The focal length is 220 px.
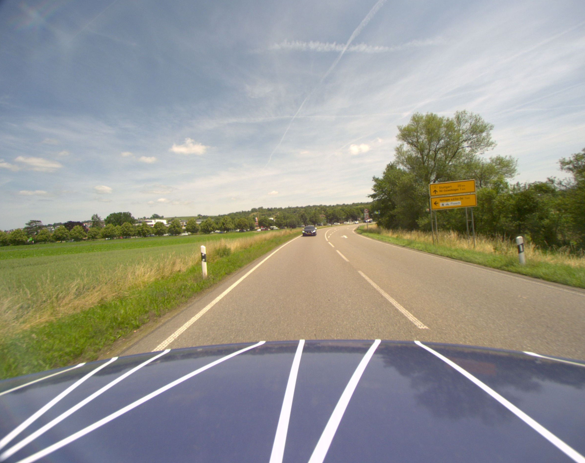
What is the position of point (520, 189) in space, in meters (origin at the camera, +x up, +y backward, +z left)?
(2.92, -14.86, -16.01)

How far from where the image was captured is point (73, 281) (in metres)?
8.41

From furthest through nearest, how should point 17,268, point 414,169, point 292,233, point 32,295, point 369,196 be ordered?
point 369,196 → point 292,233 → point 414,169 → point 17,268 → point 32,295

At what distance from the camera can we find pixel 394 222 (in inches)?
1782

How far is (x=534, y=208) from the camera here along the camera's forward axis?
14650mm

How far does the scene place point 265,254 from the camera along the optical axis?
1309cm

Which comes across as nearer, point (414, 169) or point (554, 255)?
point (554, 255)

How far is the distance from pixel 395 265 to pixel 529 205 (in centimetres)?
1402

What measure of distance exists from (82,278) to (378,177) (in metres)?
45.7

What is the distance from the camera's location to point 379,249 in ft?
44.0

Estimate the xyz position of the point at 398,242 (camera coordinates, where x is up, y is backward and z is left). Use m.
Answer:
(-0.79, -16.10, -7.81)

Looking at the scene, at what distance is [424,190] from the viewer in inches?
983

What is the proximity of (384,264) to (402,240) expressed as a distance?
390 inches

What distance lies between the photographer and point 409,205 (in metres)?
30.4

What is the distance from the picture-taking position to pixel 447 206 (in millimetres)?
12586

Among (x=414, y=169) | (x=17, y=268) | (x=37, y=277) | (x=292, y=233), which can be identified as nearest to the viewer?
(x=37, y=277)

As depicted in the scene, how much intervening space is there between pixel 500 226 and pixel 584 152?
5.92 meters

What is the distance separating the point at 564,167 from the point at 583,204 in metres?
4.52

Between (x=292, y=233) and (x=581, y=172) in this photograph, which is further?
(x=292, y=233)

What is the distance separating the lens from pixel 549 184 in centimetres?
1350

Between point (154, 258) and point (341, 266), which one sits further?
point (154, 258)

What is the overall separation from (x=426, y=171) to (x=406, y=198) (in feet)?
12.3

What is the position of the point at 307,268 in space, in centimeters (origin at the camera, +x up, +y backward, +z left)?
(-142, -867, -60)
